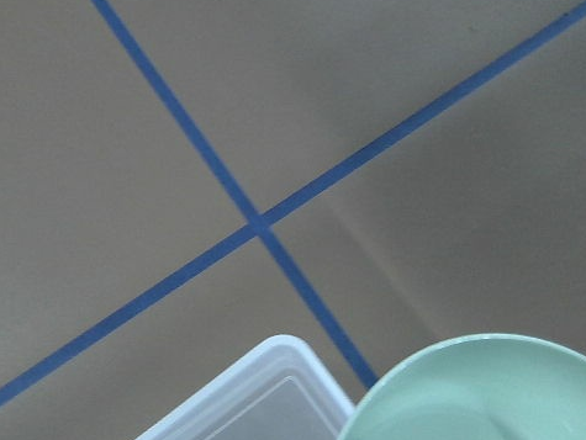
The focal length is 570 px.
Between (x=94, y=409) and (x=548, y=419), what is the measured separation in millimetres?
263

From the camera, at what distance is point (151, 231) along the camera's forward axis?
381 millimetres

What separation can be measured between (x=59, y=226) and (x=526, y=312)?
0.308 meters

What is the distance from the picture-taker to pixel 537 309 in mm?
359

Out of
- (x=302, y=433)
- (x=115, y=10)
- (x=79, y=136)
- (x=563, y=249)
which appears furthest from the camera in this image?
(x=115, y=10)

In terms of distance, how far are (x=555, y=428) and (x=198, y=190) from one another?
10.12 inches

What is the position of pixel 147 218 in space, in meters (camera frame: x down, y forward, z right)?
(-0.001, 0.383, -0.098)

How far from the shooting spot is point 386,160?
1.273 feet

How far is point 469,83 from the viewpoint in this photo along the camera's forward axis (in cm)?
40.1

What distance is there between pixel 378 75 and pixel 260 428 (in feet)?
0.813

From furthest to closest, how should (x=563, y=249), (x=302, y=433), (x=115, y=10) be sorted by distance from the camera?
(x=115, y=10)
(x=563, y=249)
(x=302, y=433)

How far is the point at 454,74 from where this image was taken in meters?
0.403

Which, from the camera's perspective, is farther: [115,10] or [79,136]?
[115,10]

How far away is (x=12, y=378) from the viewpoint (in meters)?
0.358

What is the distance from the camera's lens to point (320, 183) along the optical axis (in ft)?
1.266

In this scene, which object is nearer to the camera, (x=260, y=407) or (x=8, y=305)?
(x=260, y=407)

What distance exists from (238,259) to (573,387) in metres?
0.218

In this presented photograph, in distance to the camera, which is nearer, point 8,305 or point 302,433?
point 302,433

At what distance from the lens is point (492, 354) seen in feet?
0.682

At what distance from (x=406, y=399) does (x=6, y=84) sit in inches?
14.19

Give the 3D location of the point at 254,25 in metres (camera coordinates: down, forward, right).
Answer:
(-0.141, 0.419, -0.028)

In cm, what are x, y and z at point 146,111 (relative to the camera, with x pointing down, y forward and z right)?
(-7.6, 40.4, -10.3)

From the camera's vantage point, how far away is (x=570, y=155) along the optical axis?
38.4 centimetres
